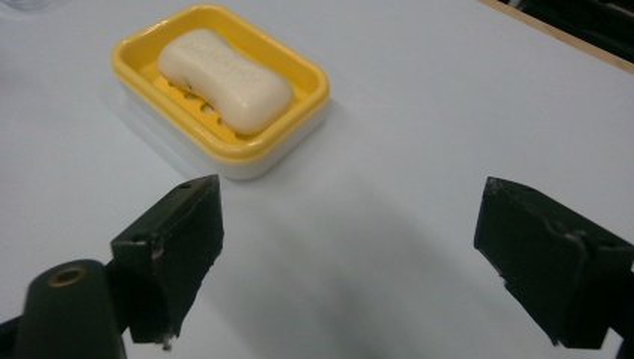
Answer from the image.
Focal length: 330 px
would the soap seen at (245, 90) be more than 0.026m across Yes
